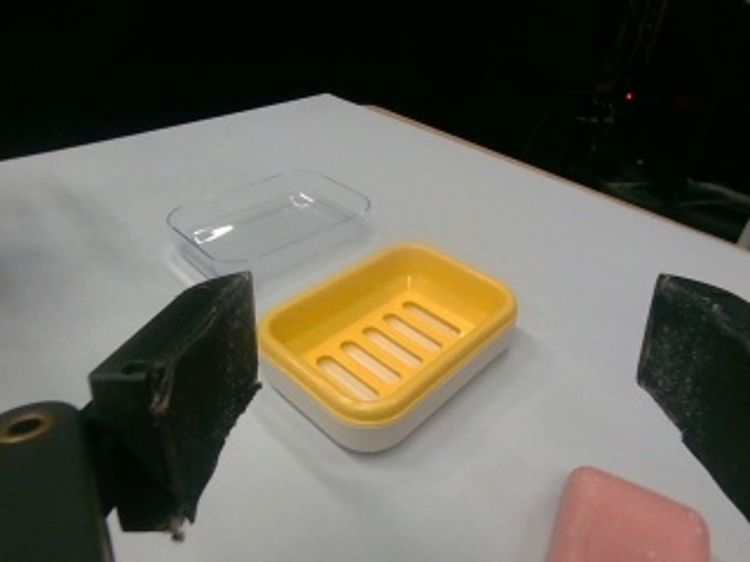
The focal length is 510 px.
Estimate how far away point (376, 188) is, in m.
0.475
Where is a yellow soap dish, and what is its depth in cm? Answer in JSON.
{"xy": [376, 345], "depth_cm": 28.8}
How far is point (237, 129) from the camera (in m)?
0.587
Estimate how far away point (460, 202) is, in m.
0.458
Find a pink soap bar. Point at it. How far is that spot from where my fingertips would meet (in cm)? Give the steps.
Where the fingertips would meet: pixel (437, 310), depth ≈ 11.2 cm
Pink soap bar: pixel (624, 523), depth ≈ 18.8 cm
Forward = object depth − fingertip depth = 18.8 − 11.2 = 7.6 cm
Right of the fingertips ≈ 7.5 cm
Down from the fingertips ≈ 8.4 cm
Straight-line distance = √(forward² + right² + down²) = √(7.6² + 7.5² + 8.4²) = 13.6 cm
